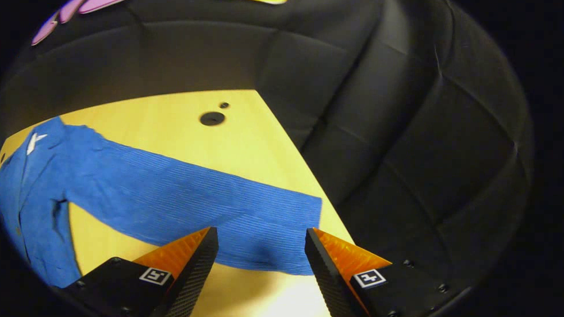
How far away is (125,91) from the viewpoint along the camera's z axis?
12.35 inches

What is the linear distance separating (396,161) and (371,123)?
16.2 cm

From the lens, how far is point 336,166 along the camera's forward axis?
2.308 ft

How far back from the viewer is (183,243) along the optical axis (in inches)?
3.72

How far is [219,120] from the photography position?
1.050ft

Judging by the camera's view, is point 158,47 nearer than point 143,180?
No

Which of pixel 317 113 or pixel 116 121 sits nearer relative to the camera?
pixel 116 121

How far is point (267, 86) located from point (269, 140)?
273 millimetres

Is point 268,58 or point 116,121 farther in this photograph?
point 268,58

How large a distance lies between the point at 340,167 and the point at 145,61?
74.8 centimetres

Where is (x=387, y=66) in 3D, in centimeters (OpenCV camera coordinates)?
(32.8, -30.9, 41.9)

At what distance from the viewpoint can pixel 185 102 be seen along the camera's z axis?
1.139 ft

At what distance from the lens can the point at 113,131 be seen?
0.742 ft

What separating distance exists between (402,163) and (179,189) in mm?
587

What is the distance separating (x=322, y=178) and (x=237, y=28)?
687 millimetres

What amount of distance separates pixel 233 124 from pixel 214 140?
0.200 ft

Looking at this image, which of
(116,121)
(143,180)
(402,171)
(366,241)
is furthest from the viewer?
(366,241)

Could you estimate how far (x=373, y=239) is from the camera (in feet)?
1.939

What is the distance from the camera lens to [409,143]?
18.10 inches

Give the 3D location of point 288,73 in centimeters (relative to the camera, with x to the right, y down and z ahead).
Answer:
(2.5, -27.7, 47.9)

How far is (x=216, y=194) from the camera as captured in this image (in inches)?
8.35

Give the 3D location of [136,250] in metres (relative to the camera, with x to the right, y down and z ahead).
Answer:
(-0.153, 0.116, 0.126)

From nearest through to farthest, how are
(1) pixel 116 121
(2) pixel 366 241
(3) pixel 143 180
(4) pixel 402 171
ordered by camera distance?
(3) pixel 143 180, (1) pixel 116 121, (4) pixel 402 171, (2) pixel 366 241
